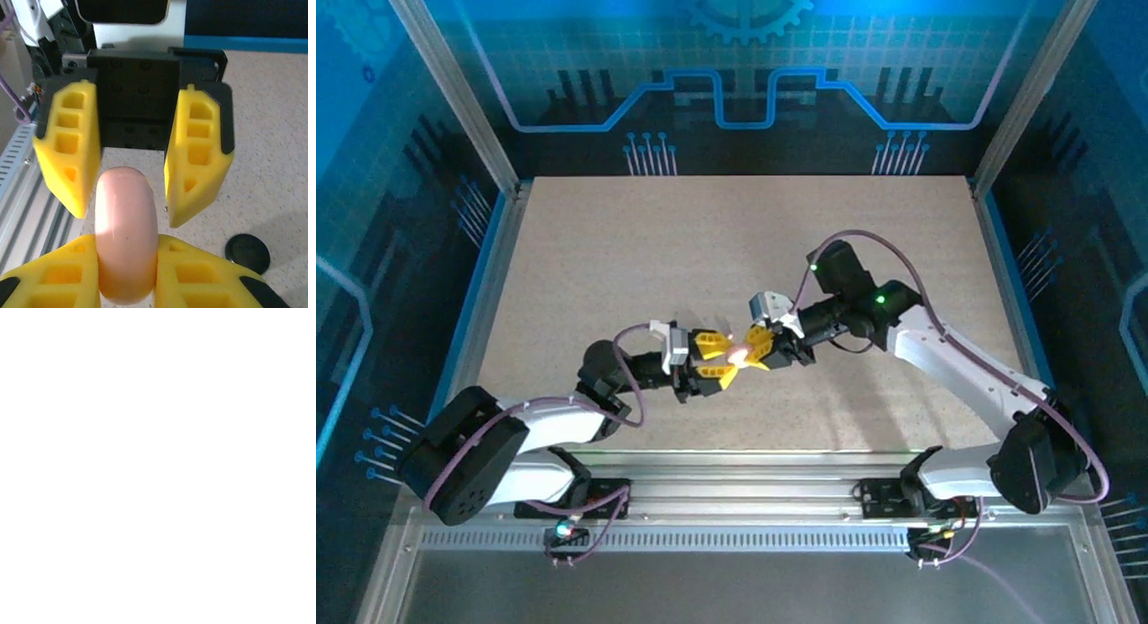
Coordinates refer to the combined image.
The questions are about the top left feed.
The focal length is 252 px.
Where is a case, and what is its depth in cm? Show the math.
Position in the image: (124, 218)
Opposite edges: (95, 238), (158, 233)
Size in the image = √((158 - 95)² + (238 - 233)²) = 63 px
Real size ≈ 2.0 cm
Distance = focal length · real size / size in the image = 252 · 2.0 / 63 = 8.0 cm
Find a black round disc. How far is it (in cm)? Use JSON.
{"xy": [246, 253], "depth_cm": 28.4}
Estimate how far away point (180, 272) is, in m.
0.068
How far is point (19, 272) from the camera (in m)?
0.066
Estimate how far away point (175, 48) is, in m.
0.147
